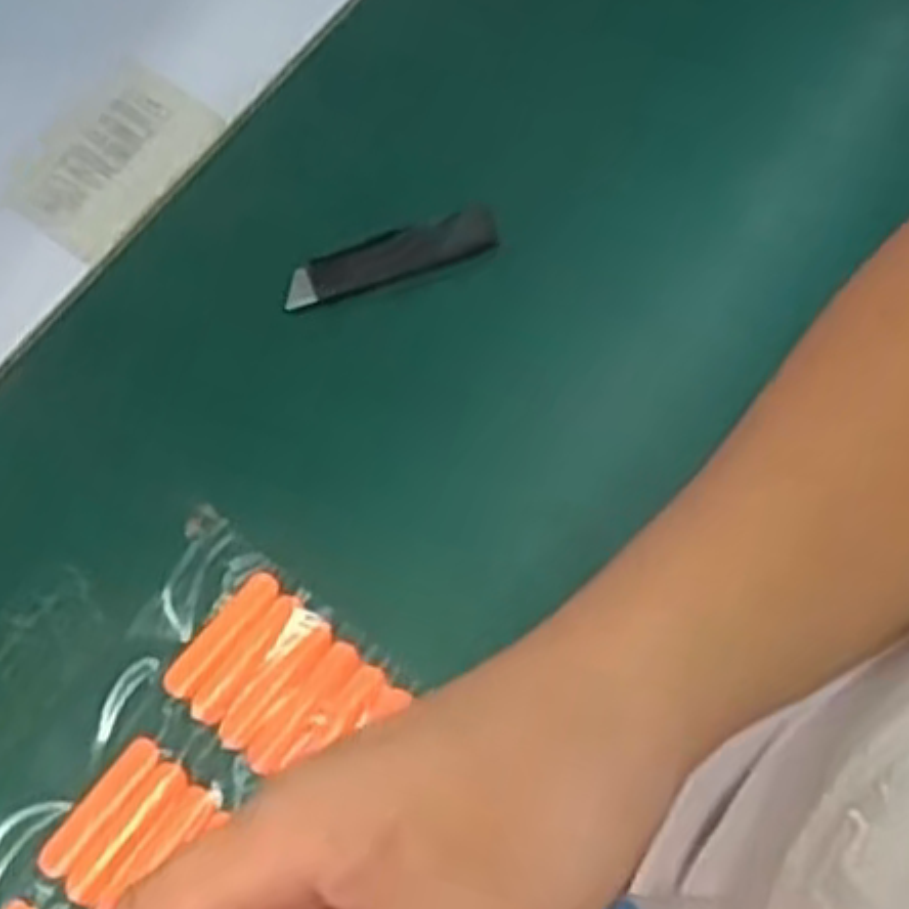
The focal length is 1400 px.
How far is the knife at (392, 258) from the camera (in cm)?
67.4
